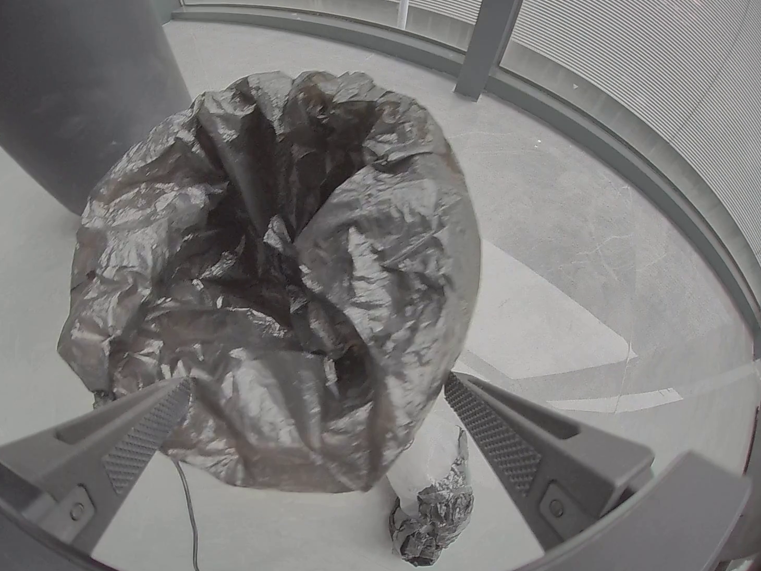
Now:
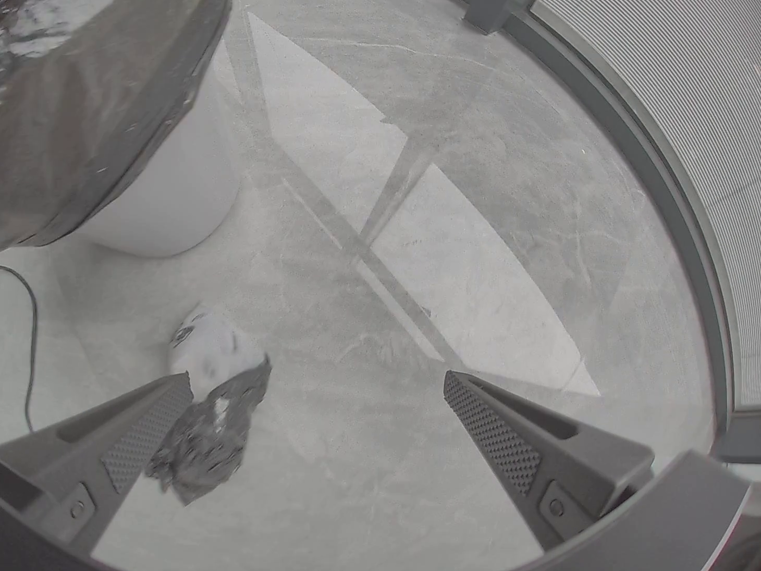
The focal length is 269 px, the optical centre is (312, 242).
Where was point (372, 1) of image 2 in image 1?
hidden
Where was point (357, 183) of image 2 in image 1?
hidden
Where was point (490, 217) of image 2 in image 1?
[542, 262]
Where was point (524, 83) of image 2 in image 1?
[520, 137]
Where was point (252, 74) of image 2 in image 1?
hidden
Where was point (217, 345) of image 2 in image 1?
[434, 432]
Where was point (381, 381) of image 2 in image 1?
hidden
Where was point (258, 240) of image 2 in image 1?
hidden
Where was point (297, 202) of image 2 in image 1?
hidden
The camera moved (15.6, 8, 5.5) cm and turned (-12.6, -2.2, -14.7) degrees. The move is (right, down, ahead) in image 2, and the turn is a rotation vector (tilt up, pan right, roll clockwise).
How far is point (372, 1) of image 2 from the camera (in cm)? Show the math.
Match in image 1: hidden, so can't triangulate
Depth ≈ 41.0 cm
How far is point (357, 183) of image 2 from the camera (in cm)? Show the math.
Match in image 1: hidden, so can't triangulate
Depth ≈ 30.0 cm
